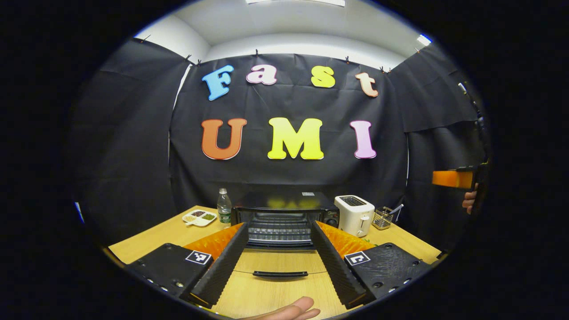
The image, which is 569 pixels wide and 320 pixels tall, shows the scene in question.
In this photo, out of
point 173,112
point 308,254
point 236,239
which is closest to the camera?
point 236,239

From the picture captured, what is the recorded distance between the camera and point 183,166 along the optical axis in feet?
2.54

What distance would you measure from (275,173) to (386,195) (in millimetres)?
781

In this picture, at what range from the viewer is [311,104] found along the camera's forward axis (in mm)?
856

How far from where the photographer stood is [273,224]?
512 mm

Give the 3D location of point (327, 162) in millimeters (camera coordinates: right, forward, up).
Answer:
(269, 811, 4)

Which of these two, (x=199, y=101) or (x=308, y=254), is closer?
(x=308, y=254)

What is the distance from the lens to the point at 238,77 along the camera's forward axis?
825 millimetres

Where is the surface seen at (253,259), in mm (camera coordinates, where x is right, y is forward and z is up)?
(-89, 334, -341)

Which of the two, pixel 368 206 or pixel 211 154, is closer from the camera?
pixel 368 206

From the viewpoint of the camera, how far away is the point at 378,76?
0.78 metres

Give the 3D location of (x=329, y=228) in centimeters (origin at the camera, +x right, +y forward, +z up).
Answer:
(4.6, 12.1, -7.4)

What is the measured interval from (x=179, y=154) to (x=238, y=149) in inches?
16.86

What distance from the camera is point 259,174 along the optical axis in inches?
31.56

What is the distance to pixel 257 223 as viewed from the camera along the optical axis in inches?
20.12

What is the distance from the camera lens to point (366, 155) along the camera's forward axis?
2.625 feet

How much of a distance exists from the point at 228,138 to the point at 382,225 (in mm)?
970

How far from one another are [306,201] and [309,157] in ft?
1.38

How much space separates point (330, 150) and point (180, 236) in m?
0.92

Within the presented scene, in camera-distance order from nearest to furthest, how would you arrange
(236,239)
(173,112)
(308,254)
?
1. (236,239)
2. (308,254)
3. (173,112)

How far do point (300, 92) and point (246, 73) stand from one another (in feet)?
1.44

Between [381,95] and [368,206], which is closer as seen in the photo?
[368,206]

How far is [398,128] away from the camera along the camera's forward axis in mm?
748
